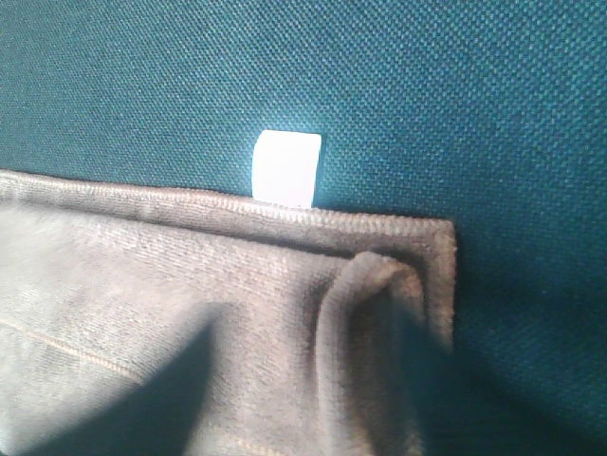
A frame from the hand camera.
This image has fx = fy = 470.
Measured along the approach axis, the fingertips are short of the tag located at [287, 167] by 0.055 m.
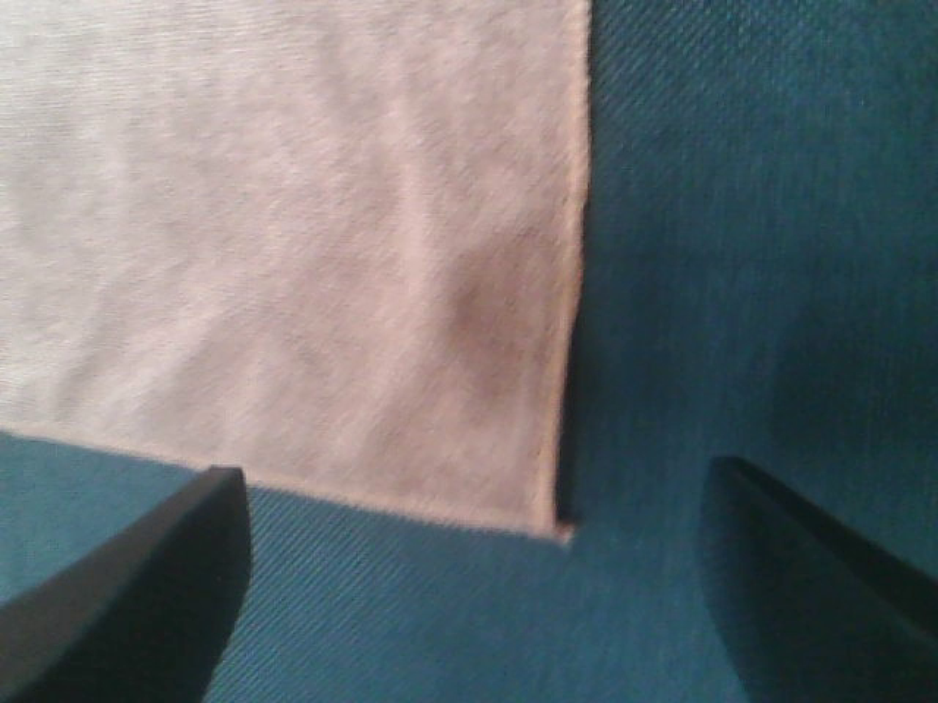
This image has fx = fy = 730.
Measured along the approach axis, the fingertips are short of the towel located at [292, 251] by 0.080 m.
